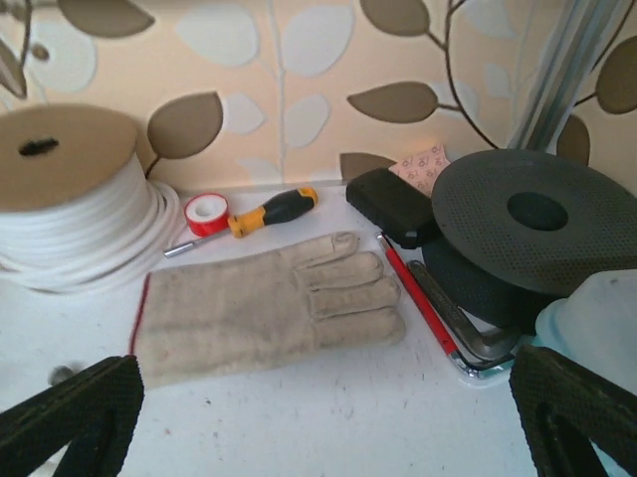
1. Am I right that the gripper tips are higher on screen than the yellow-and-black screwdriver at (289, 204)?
no
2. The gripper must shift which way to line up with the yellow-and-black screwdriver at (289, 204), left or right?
left
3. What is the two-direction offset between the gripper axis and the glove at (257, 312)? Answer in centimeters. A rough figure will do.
left by 6 centimeters / down by 15 centimeters
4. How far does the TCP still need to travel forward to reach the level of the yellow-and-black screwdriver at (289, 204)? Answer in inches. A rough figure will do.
around 14 inches
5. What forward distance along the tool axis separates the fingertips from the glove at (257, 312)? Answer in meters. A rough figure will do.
around 0.21 meters
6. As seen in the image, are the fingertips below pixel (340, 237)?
yes
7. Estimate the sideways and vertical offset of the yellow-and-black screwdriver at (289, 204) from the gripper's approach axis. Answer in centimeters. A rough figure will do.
left by 4 centimeters / down by 9 centimeters
